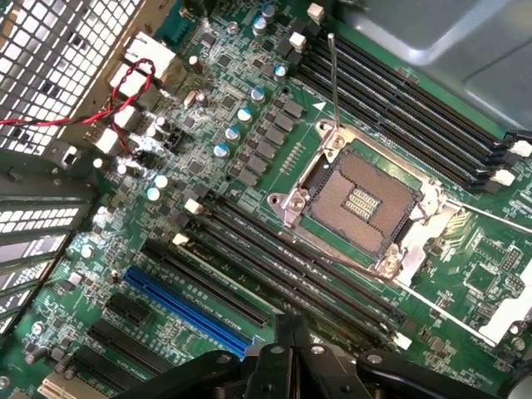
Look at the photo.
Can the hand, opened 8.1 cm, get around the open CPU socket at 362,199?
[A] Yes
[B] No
[A] Yes
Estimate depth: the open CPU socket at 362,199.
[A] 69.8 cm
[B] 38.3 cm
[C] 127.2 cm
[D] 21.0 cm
[D] 21.0 cm
